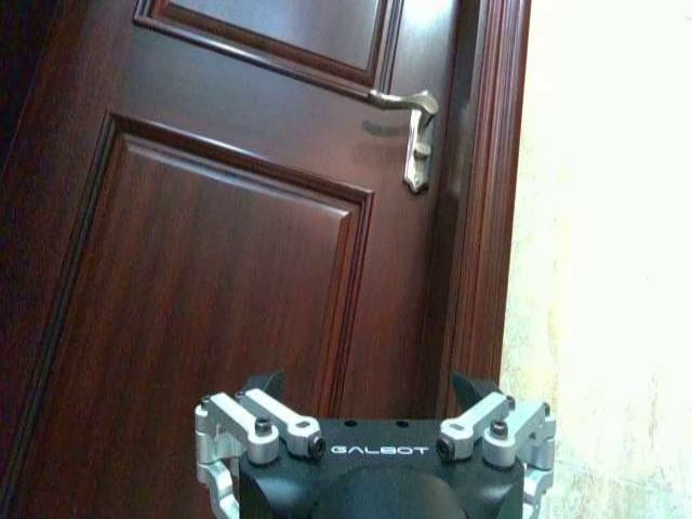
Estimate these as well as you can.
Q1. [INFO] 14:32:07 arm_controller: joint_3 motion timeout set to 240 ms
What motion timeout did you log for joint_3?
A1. 240 ms

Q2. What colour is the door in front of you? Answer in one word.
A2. Brown

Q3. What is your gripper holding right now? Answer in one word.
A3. Nothing

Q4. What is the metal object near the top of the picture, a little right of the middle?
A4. It is a lever-style door handle.

Q5. I'd like the distance from the camera to the point at (284, 310). Tell me briefly.
A5. 0.565 m from the camera.

Q6. Any idea how far the point at (235, 56) is from the metal handle near (414, 130)? Tell me briefly.
A6. Estimated: 0.329 m.

Q7. Where along the depth axis is the metal handle near (414, 130), counting from the camera? Answer in a sentence.
A7. The camera is 0.628 m from the metal handle near (414, 130).

